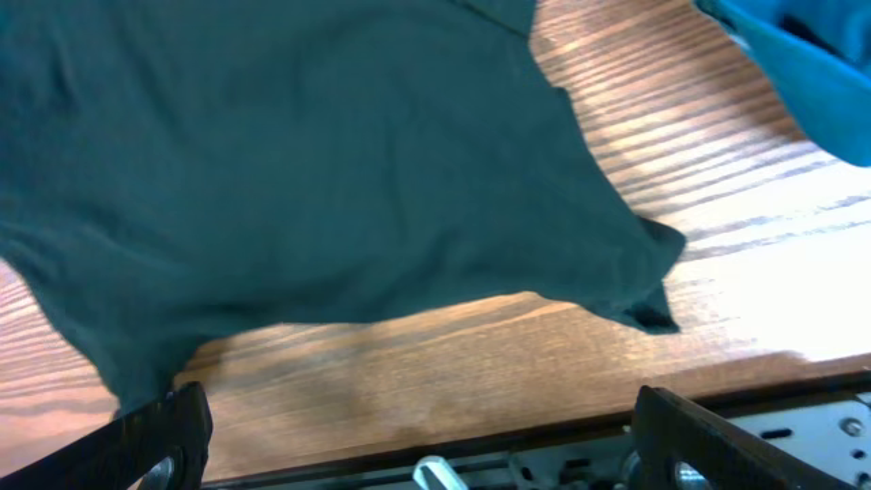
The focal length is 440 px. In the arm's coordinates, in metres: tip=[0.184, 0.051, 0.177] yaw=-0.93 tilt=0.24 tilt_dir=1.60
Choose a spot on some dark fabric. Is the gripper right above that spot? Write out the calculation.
Dark fabric: at (289, 161)
Going straight down, the gripper lands at: (494, 215)
Offset right in the picture: about -0.136 m
Offset up in the picture: about 0.029 m
Picture right, in the arm's axes = (cos(yaw), sin(yaw)) = (cos(-0.93), sin(-0.93)) = (0.598, -0.802)
Picture up, in the arm's axes = (-sin(yaw), cos(yaw)) = (0.802, 0.598)
Move = offset right * picture right + offset up * picture up = -0.136 * (0.598, -0.802) + 0.029 * (0.802, 0.598) = (-0.058, 0.126) m
Target = tip + move = (0.184, 0.051) + (-0.058, 0.126) = (0.126, 0.177) m
Length of the move = sqrt((-0.058)^2 + 0.126^2) = 0.139 m
Lined up (within 0.02 m)? 0.139 >= 0.02, so no
